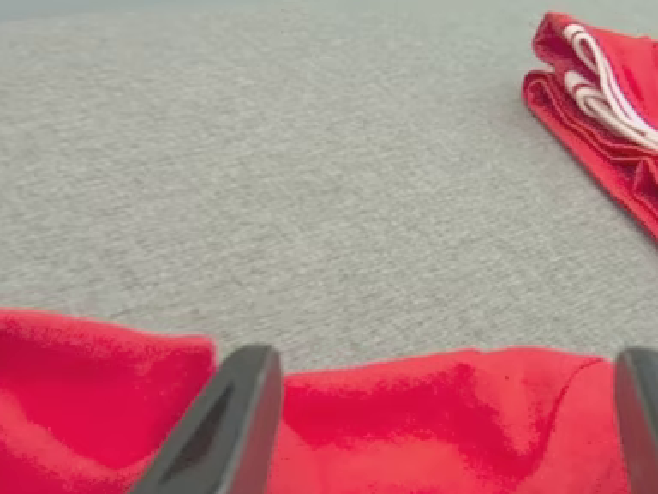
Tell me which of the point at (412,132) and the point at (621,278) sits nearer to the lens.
The point at (621,278), it seems.
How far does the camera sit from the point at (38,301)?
20.3 centimeters from the camera.
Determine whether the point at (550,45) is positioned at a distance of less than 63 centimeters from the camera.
yes
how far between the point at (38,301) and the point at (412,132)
About 15.2 centimeters.
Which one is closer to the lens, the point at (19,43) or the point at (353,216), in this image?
The point at (353,216) is in front.
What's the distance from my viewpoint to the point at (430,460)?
It's about 13.1 centimeters away.
